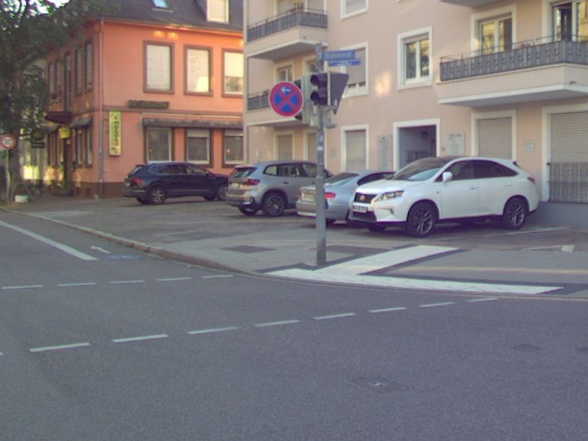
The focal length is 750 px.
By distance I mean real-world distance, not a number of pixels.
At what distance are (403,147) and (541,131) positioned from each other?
20.2 ft

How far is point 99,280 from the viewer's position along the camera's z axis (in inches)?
457

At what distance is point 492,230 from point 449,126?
4.84 metres

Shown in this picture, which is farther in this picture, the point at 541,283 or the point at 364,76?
the point at 364,76

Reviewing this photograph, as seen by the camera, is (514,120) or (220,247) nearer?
(220,247)

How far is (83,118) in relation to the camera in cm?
3802

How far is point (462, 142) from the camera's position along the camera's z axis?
2038 centimetres

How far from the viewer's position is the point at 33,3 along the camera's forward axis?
1390 inches

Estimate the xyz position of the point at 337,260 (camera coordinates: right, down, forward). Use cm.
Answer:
(77, 67, 1292)

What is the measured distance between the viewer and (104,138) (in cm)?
3649

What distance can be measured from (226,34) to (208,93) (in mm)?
3060

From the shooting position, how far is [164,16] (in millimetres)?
38074

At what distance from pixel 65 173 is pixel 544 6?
101 ft

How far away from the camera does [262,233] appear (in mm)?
17660

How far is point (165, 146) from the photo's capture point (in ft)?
131

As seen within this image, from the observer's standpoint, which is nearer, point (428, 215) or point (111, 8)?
point (428, 215)

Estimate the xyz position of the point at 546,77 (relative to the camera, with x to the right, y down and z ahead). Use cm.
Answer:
(559, -305, 1592)

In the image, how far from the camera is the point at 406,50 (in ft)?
75.1

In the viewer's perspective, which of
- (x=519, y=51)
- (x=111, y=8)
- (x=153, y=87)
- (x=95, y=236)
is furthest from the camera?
(x=153, y=87)

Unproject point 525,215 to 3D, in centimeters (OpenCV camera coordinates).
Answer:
(538, -10, 1697)

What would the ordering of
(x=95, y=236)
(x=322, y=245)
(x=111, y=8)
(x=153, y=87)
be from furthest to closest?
(x=153, y=87)
(x=111, y=8)
(x=95, y=236)
(x=322, y=245)

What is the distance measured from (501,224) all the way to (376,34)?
943cm

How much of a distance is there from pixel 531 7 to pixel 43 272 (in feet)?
41.2
